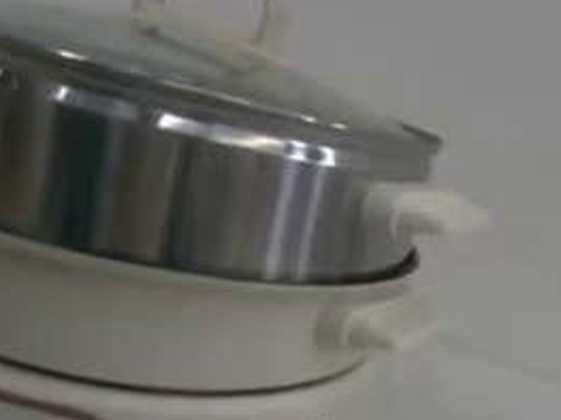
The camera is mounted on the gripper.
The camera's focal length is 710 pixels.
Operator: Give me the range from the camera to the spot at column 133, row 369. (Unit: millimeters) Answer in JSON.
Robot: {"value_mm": 310}
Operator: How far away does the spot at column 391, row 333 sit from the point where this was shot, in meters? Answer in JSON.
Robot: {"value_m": 0.327}
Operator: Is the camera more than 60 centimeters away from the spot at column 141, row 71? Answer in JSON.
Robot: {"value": false}
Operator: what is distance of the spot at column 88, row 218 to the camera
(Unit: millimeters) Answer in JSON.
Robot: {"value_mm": 295}
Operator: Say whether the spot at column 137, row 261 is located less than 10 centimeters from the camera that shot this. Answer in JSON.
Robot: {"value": false}
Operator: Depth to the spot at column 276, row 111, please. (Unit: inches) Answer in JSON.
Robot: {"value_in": 11.8}
